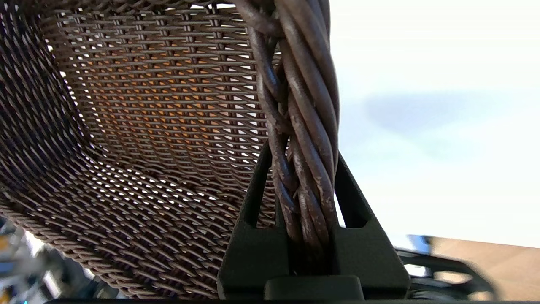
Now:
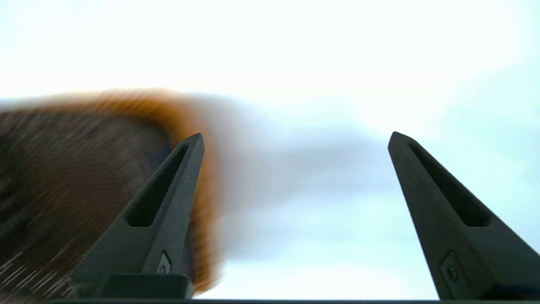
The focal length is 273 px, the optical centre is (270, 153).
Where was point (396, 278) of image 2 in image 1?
[372, 167]
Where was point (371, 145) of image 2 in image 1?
[344, 52]
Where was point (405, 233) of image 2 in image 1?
[376, 127]
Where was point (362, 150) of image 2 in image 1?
[337, 58]
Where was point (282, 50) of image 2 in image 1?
out of view
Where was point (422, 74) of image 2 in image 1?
out of view
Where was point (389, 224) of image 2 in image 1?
[362, 119]
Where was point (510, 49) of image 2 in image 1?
out of view
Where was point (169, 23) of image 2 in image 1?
out of view
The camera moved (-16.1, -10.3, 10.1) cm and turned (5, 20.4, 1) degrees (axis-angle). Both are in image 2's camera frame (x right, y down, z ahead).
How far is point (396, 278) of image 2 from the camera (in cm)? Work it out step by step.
Same point in image 1: (372, 167)
Lens distortion: small
Without the rotation = (372, 167) rotated by (-5, -20.4, -1) degrees = (271, 189)
Parallax in x = 271 - 396 = -125 px
Pixels from centre = 271 - 270 = 1 px
Depth = (focal length · move right - pixels from centre · move ahead) / parallax = (273 · (-16.1) - 1 · 10.1) / (-125) = (-4395.3 - 10.1) / (-125) = -4405.4 / (-125) = 35.2 cm
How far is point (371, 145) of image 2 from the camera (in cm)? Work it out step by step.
Same point in image 1: (344, 52)
Lens distortion: small
Without the rotation = (344, 52) rotated by (-5, -20.4, -1) degrees = (243, 81)
Parallax in x = 243 - 371 = -128 px
Pixels from centre = 243 - 270 = -27 px
Depth = (focal length · move right - pixels from centre · move ahead) / parallax = (273 · (-16.1) - (-27) · 10.1) / (-128) = (-4395.3 - (-272.7)) / (-128) = -4122.6 / (-128) = 32.2 cm
